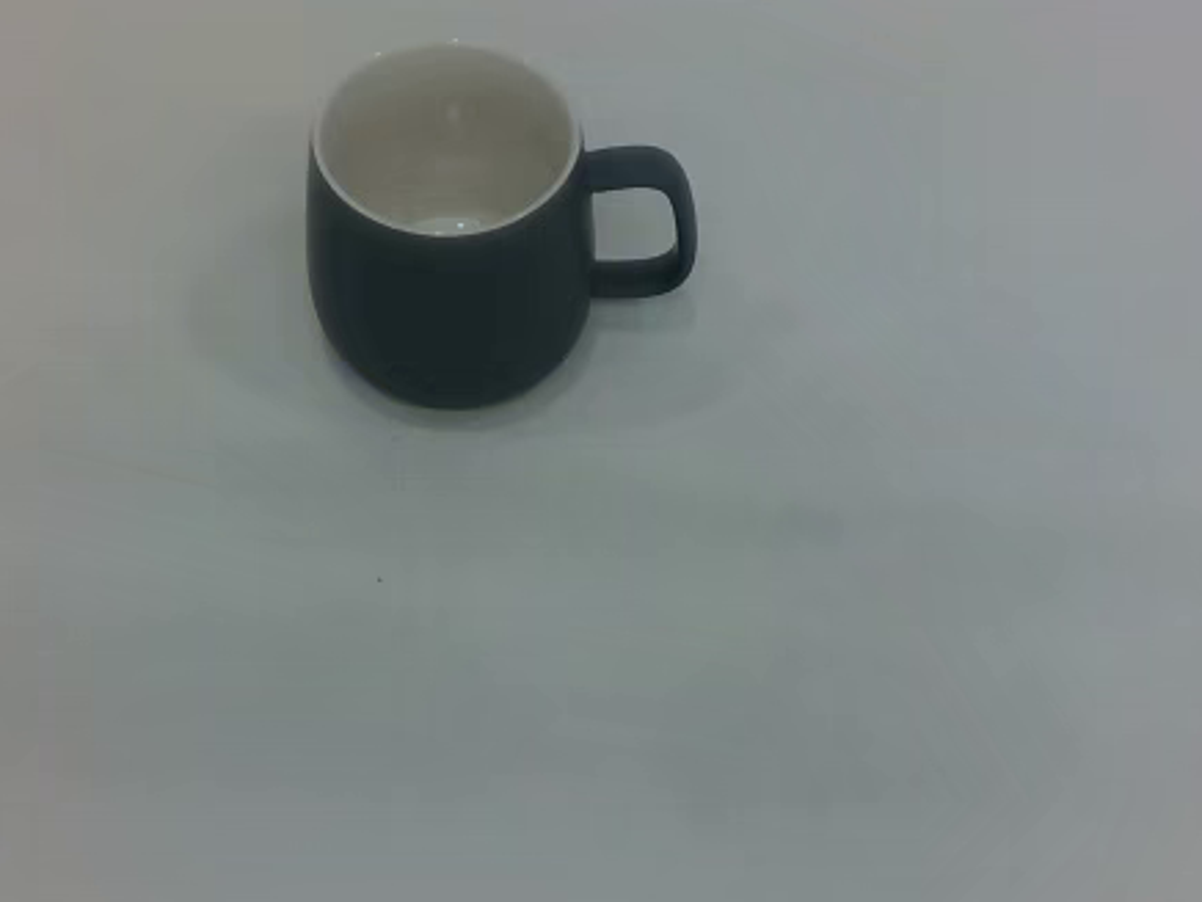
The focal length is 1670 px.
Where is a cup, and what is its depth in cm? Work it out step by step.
Pixel: (453, 175)
Endpoints: (374, 62), (569, 347)
Apparent size = √((569 - 374)² + (347 - 62)²) = 345 px
True size ≈ 10.8 cm
Distance = focal length · true size / apparent size = 1670 · 10.8 / 345 = 52.3 cm
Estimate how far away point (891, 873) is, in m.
0.48
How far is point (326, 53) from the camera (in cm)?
63.6
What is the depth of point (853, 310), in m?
0.58
